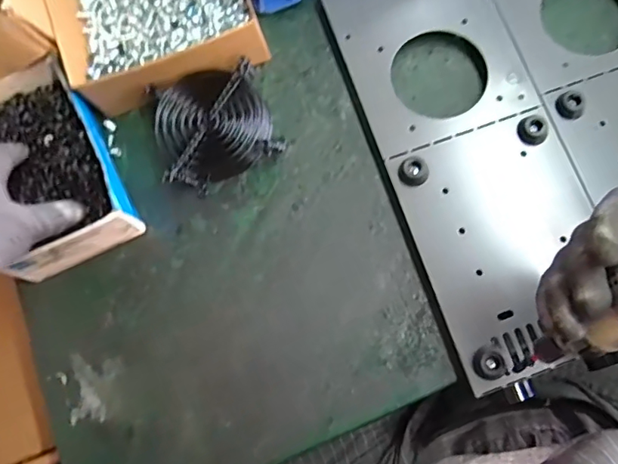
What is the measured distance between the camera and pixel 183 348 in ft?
1.404

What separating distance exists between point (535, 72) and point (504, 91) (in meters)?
0.033

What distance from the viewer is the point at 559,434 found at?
42.6cm

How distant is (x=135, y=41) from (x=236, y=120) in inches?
5.24

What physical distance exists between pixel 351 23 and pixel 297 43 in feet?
0.181

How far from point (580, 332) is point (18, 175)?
45.6 cm

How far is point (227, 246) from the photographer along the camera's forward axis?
0.439 metres

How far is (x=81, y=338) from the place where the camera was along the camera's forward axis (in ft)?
1.444

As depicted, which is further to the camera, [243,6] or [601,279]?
[243,6]

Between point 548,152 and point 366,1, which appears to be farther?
point 366,1

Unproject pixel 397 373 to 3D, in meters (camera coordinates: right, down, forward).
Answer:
(0.073, 0.113, 0.392)

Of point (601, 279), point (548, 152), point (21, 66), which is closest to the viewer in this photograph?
point (601, 279)

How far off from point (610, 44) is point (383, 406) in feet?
1.238

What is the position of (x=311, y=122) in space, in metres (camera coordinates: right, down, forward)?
(0.005, -0.100, 0.452)

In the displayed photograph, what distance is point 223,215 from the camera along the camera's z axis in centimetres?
44.8

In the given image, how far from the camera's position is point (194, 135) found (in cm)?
43.3

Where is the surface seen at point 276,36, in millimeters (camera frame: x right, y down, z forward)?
(-28, -187, 480)

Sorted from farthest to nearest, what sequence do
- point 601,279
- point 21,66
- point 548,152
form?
point 21,66 → point 548,152 → point 601,279

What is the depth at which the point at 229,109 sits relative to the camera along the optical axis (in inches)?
17.00

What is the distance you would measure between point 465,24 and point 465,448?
0.384m

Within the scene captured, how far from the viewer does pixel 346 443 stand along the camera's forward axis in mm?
497

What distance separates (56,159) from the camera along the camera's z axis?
17.78 inches

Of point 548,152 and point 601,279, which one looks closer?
point 601,279
